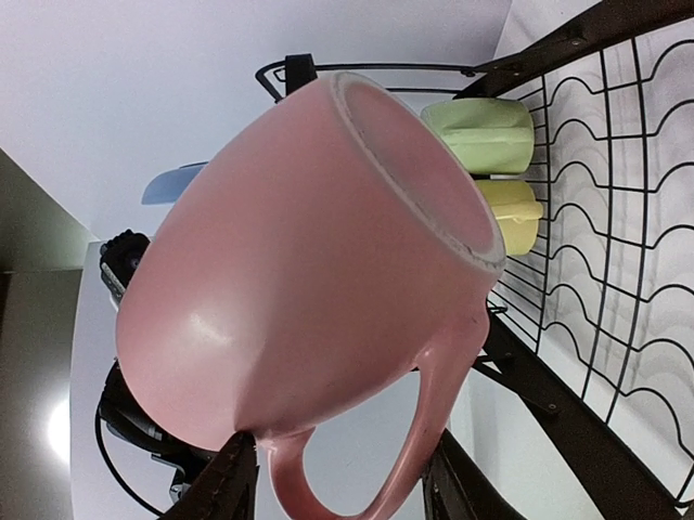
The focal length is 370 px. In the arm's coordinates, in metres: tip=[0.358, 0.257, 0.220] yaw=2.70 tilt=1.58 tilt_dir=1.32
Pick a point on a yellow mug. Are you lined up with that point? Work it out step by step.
Yellow mug: at (510, 211)
Where the gripper would land, going straight down: (336, 450)
Gap right in the image ≈ 0.063 m
Gap up in the image ≈ -0.229 m (measured parallel to the ground, though from here the point appears above the landing spot)
Image right, in the arm's axes = (cos(yaw), sin(yaw)) = (cos(2.70), sin(2.70)) = (-0.904, 0.427)
Image up, in the arm's axes = (-sin(yaw), cos(yaw)) = (-0.427, -0.904)
Move = gap right · image right + gap up · image up = 0.063 · (-0.904, 0.427) + (-0.229) · (-0.427, -0.904) = (0.041, 0.234) m
Target = tip + move = (0.358, 0.257) + (0.041, 0.234) = (0.399, 0.491) m
Distance to move = √(0.041² + 0.234²) = 0.238 m
Lined up (within 0.02 m)? 0.238 ≥ 0.02, so no
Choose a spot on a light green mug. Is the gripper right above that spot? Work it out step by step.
Light green mug: at (483, 134)
Where the gripper would land, going straight down: (336, 450)
Gap right in the image ≈ 0.001 m
Gap up in the image ≈ -0.259 m (measured parallel to the ground, though from here the point appears above the landing spot)
Image right, in the arm's axes = (cos(yaw), sin(yaw)) = (cos(2.70), sin(2.70)) = (-0.904, 0.427)
Image up, in the arm's axes = (-sin(yaw), cos(yaw)) = (-0.427, -0.904)
Move = gap right · image right + gap up · image up = 0.001 · (-0.904, 0.427) + (-0.259) · (-0.427, -0.904) = (0.110, 0.235) m
Target = tip + move = (0.358, 0.257) + (0.110, 0.235) = (0.468, 0.492) m
Distance to move = √(0.110² + 0.235²) = 0.259 m
Lined up (within 0.02 m)? 0.259 ≥ 0.02, so no
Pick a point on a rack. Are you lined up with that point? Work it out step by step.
Rack: at (607, 195)
Where the gripper would land, going straight down: (336, 450)
Gap right in the image ≈ 0.009 m
Gap up in the image ≈ -0.161 m (measured parallel to the ground, though from here the point appears above the landing spot)
Image right, in the arm's axes = (cos(yaw), sin(yaw)) = (cos(2.70), sin(2.70)) = (-0.904, 0.427)
Image up, in the arm's axes = (-sin(yaw), cos(yaw)) = (-0.427, -0.904)
Move = gap right · image right + gap up · image up = 0.009 · (-0.904, 0.427) + (-0.161) · (-0.427, -0.904) = (0.061, 0.149) m
Target = tip + move = (0.358, 0.257) + (0.061, 0.149) = (0.419, 0.406) m
Distance to move = √(0.061² + 0.149²) = 0.161 m
Lined up (within 0.02 m)? 0.161 ≥ 0.02, so no
